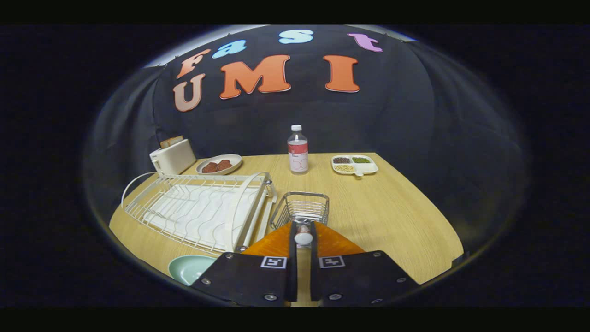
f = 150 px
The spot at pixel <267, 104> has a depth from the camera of 0.60 meters.
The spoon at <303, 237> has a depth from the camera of 0.10 meters.
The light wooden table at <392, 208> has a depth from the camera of 0.31 meters.
